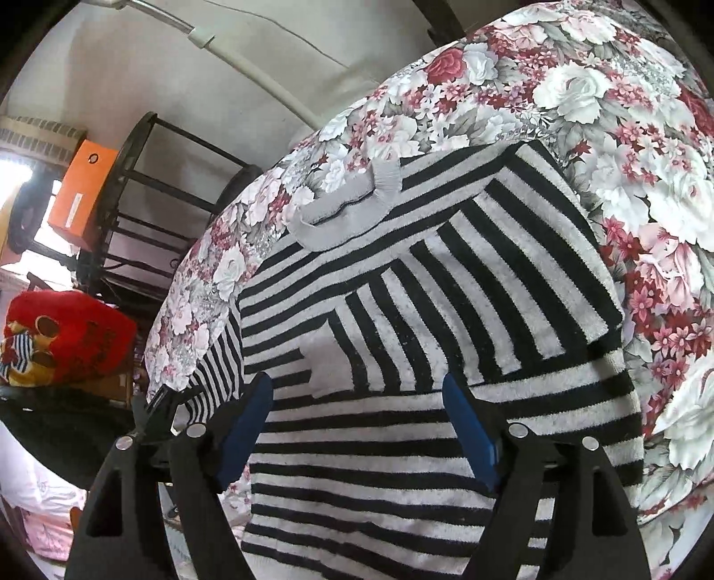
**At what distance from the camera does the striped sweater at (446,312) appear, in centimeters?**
Approximately 20.6 centimeters.

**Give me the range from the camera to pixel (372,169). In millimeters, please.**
Its depth is about 284 millimeters.

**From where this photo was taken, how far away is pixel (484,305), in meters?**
Roughly 0.183 meters from the viewpoint.

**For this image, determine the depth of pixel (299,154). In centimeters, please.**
Estimated at 39.2 centimeters.

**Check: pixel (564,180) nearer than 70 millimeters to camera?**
no

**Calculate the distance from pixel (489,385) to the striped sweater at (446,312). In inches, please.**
Straight line: 2.6 inches.

